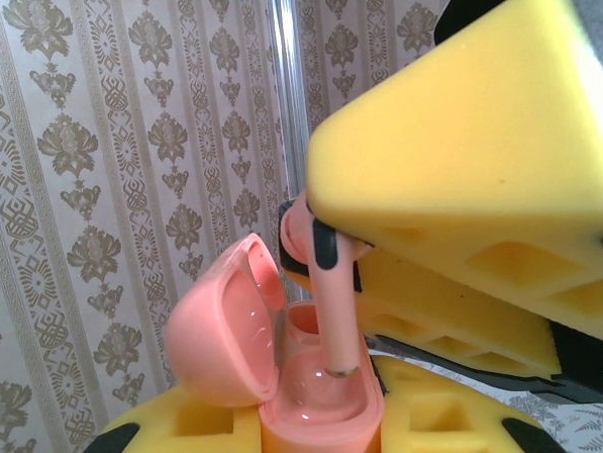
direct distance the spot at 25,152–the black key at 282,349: black key not visible
pixel of the hinged lid: 223,319
